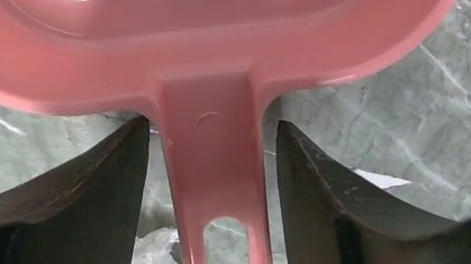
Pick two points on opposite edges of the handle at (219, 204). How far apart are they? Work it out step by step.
Physical size ≈ 2.8 cm
Opposite edges: (175, 208), (265, 200)
Size in the image = √((265 − 175)² + (208 − 200)²) = 90 px
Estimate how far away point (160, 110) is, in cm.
11.6
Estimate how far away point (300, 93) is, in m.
0.152
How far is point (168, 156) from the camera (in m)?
0.126
